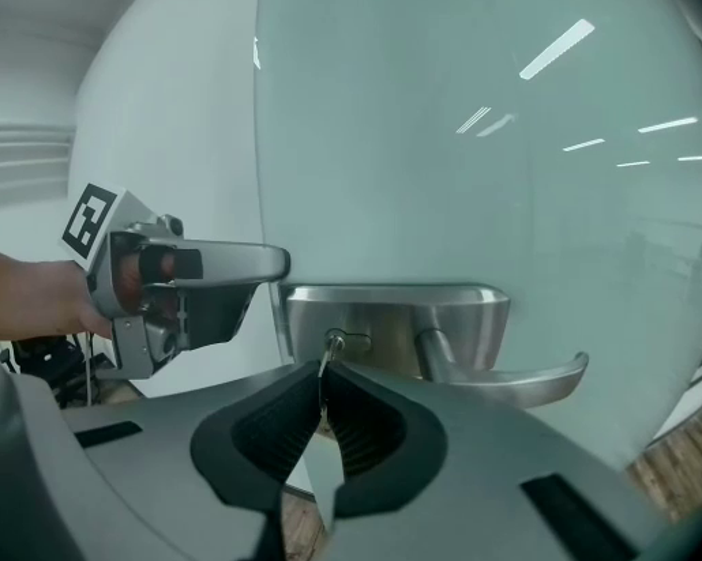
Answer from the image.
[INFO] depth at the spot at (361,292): 14.7 cm.
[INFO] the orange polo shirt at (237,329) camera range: Not visible.
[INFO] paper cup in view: No.
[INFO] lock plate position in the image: (398,319)
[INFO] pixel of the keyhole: (346,347)
